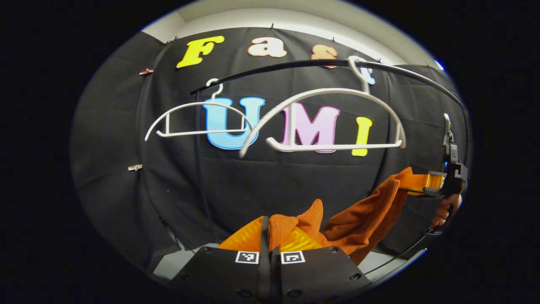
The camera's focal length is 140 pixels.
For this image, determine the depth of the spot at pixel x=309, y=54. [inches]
24.5 inches
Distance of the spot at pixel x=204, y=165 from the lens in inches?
25.4 inches
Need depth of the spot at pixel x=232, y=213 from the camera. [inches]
28.6 inches
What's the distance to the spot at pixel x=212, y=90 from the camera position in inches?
24.0 inches
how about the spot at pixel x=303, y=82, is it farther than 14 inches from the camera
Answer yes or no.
yes
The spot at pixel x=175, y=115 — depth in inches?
23.5 inches
